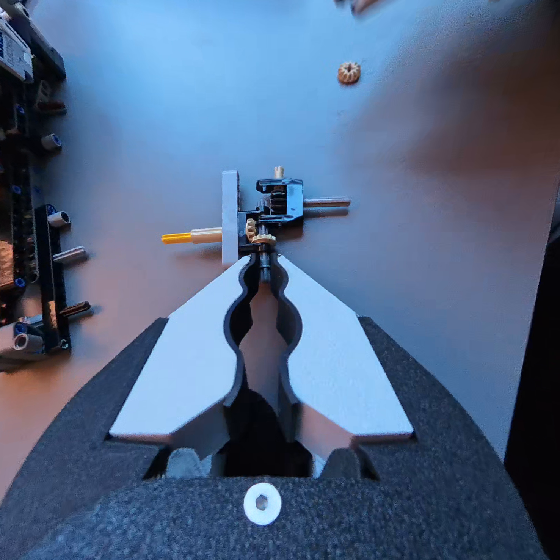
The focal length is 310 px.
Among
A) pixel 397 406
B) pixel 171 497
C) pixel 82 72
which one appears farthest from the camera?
pixel 82 72

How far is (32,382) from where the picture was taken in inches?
5.87

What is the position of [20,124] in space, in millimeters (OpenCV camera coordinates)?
(-138, -82, 160)

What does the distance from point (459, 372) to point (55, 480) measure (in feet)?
0.464

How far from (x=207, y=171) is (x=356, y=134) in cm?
8.4

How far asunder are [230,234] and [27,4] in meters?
0.267

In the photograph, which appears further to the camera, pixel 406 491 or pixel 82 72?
pixel 82 72

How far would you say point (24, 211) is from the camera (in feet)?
0.542

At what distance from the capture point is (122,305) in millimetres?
156

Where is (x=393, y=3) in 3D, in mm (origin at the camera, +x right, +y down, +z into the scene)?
(67, -164, 193)

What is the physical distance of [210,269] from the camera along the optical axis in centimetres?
15.7

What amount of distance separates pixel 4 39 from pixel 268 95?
0.461ft

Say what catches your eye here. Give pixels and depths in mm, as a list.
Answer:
- small gear sub-assembly [268, 209]: 153 mm
- loose tan gear [349, 72]: 180 mm
- grey table [179, 65]: 199 mm
- yellow-tipped axle [191, 237]: 152 mm
- thin dark axle [265, 269]: 133 mm
- grey plate [229, 217]: 151 mm

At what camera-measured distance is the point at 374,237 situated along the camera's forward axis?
0.501 ft

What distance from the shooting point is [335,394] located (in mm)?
72

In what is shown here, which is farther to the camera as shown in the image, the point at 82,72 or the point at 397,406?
the point at 82,72

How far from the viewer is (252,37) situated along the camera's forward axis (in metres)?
0.199

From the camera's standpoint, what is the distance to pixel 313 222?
158 millimetres
